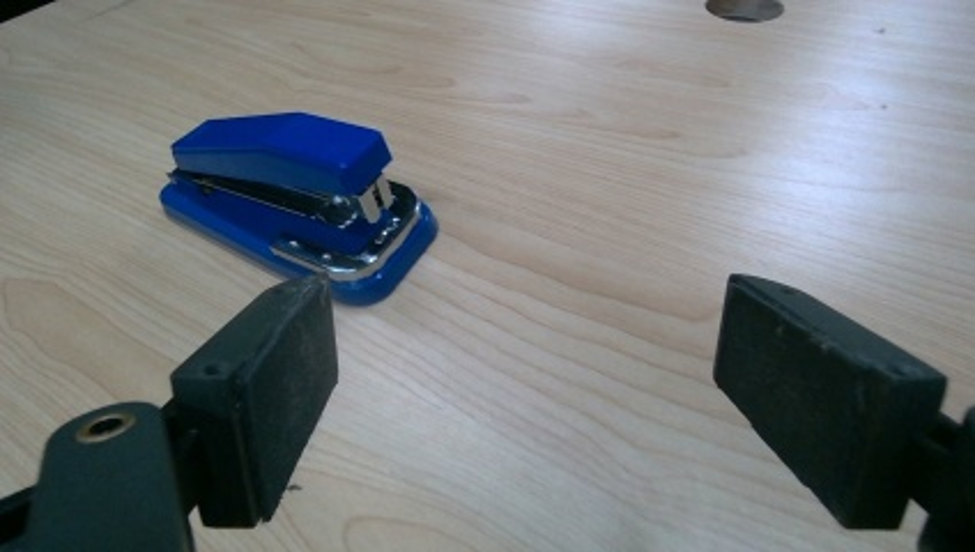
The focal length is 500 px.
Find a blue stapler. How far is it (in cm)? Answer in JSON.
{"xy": [249, 171], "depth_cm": 19.6}
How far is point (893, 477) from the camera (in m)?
0.065
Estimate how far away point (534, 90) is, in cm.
28.9
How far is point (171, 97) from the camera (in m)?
0.320
